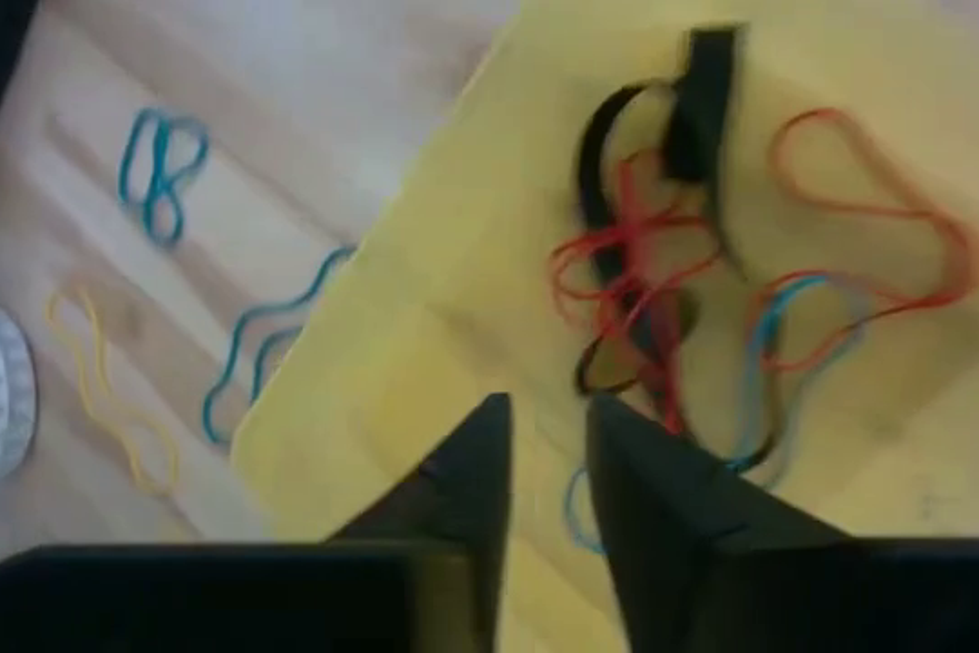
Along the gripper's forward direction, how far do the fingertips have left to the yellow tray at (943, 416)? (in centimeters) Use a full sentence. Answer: In the pointing direction, the distance still to close between the jaws and the yellow tray at (943, 416) is 7.8 cm.
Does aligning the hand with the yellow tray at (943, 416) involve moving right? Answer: yes
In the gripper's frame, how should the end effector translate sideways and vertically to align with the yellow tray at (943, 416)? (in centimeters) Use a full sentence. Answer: In gripper coordinates, pointing the fingers straight at the yellow tray at (943, 416) calls for a shift of 13.7 cm right and 4.2 cm down.
